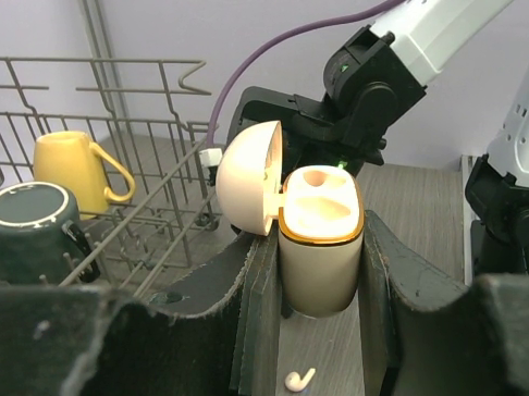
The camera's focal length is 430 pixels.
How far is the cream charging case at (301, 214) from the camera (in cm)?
11.6
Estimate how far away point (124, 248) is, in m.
0.536
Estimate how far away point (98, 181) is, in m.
0.547
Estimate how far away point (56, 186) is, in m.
0.457
